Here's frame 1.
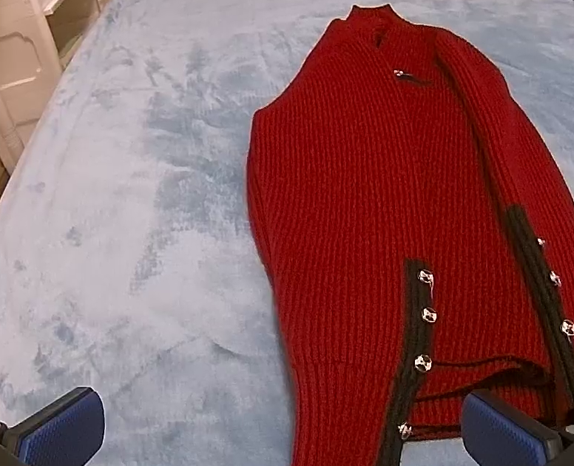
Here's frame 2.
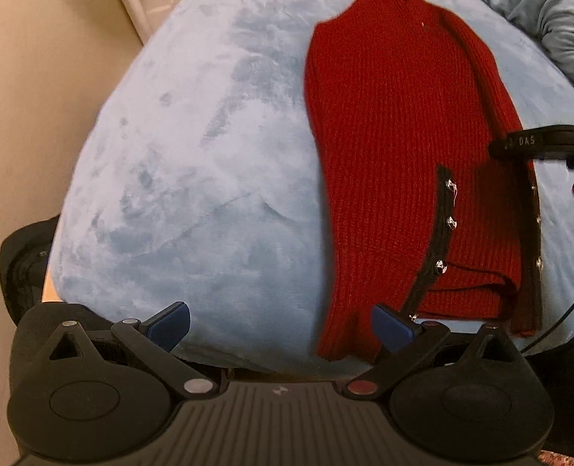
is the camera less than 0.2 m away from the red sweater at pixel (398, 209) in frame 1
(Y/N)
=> N
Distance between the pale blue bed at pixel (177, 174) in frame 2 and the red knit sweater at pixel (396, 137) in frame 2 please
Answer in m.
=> around 0.217 m
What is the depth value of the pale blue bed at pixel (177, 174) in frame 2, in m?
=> around 0.261 m
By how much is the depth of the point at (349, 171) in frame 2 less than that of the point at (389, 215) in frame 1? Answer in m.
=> 0.227 m
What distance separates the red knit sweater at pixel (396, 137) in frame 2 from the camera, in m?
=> around 0.241 m
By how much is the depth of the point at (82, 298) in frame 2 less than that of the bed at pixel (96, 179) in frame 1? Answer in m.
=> 0.377 m
